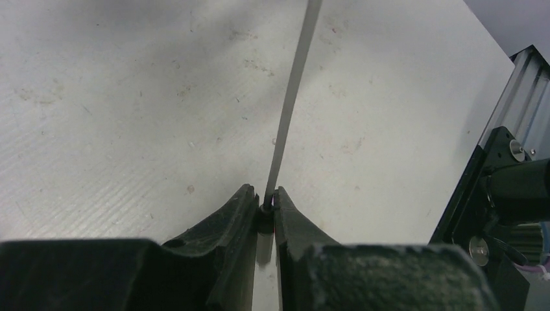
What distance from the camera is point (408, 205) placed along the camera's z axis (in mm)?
274

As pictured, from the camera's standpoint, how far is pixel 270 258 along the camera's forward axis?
0.207 m

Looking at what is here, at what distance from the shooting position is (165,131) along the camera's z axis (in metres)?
0.202

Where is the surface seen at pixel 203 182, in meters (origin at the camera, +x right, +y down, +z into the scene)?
(-0.051, 0.017, 0.204)

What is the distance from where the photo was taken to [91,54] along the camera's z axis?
195mm

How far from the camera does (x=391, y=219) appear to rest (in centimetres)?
26.2

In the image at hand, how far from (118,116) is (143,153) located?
3.1cm

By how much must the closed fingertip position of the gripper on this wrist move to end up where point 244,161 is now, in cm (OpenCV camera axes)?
(-1.8, -1.5, 7.0)

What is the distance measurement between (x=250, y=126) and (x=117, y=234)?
121 mm

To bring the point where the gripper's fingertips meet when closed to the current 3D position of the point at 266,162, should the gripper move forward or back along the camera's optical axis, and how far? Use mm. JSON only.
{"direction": "forward", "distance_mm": 77}

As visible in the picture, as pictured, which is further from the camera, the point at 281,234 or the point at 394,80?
the point at 394,80

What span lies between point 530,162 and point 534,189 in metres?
0.035

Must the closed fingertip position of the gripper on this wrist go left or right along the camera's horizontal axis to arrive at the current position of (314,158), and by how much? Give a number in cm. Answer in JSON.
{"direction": "right", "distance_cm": 4.1}

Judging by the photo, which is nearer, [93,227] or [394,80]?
[93,227]

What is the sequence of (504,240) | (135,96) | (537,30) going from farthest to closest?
(537,30) → (504,240) → (135,96)

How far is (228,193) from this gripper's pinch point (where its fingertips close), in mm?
67

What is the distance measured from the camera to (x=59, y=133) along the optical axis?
0.579 feet

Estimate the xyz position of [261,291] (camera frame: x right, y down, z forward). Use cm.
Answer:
(-0.8, 9.5, 20.0)

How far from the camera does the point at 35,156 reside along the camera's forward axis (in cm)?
16.9

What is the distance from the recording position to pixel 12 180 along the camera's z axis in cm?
16.2

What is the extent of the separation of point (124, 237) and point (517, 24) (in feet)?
2.033

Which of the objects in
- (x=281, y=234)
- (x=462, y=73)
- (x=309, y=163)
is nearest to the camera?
(x=281, y=234)

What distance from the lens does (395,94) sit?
1.005ft

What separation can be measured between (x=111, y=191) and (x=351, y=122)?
0.211m

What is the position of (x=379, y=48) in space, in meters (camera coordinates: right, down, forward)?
(0.119, -0.124, 0.315)

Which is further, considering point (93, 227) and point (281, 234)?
point (93, 227)

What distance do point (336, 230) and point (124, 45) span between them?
0.220 m
